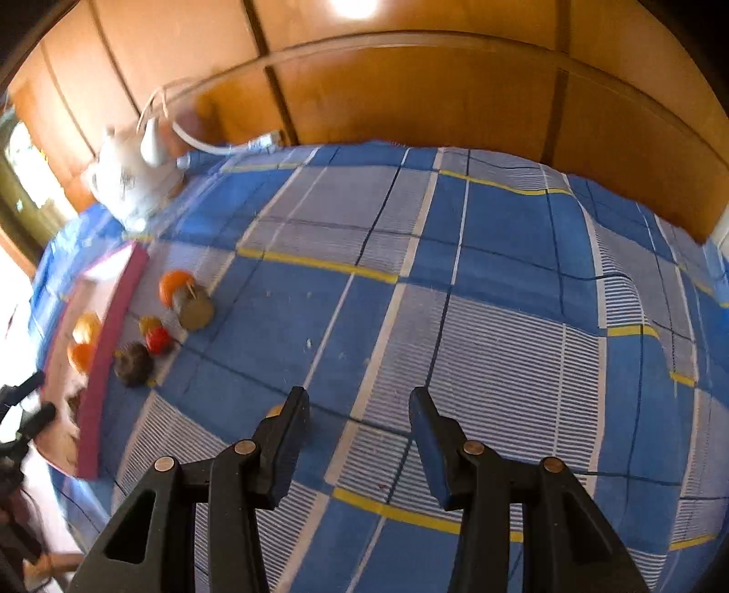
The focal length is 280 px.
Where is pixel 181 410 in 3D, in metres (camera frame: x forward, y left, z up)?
(0.180, 0.140, -0.073)

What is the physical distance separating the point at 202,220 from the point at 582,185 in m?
0.488

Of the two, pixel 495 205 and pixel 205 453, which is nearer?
pixel 205 453

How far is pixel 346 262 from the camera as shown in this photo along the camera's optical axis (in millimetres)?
226

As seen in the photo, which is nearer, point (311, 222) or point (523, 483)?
point (523, 483)

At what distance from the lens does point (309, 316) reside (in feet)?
0.678

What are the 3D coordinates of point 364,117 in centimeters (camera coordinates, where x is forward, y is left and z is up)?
(31.4, -0.8, 27.7)

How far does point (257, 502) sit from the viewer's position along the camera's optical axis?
61 millimetres

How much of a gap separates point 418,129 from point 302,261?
251 millimetres

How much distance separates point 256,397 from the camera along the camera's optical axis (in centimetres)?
18.0

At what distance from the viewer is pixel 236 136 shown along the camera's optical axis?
0.387 m

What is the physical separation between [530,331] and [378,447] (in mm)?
130

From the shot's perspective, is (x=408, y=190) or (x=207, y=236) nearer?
(x=408, y=190)

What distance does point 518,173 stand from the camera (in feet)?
0.831

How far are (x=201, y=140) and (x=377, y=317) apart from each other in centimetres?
52.3

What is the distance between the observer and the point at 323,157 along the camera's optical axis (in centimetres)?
32.3

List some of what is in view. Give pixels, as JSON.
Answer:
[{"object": "yellow ball", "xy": [274, 411]}, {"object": "tray", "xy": [114, 319]}]

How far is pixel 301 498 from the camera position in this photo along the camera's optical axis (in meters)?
0.141
